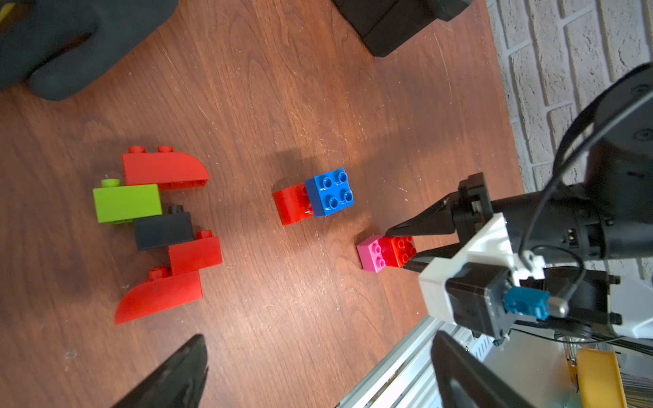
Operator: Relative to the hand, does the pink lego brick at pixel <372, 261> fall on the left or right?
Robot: right
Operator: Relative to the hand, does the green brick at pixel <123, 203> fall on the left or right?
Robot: left
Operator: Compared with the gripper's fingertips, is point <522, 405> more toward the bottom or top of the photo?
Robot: bottom
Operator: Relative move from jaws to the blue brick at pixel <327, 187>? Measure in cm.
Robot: right: 0.5 cm, up: 2.0 cm, forward: 10.9 cm
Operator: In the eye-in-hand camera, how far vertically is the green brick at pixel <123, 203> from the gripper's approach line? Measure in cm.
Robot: up: 2.9 cm
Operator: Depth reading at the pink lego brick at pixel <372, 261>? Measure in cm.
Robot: 26.1 cm
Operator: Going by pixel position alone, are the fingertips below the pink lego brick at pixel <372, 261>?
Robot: yes
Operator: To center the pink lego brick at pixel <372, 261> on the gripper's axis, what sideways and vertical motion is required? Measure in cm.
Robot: right: 5.9 cm, down: 7.9 cm
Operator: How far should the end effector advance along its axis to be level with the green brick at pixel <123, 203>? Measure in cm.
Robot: 6.4 cm
